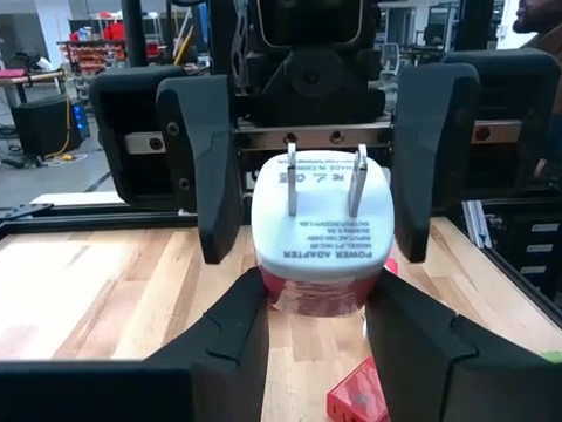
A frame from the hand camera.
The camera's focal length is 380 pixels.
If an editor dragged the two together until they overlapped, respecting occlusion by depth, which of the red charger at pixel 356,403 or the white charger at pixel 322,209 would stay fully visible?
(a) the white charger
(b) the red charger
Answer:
a
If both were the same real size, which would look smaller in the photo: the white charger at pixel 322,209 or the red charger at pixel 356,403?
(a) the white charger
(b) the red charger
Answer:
b
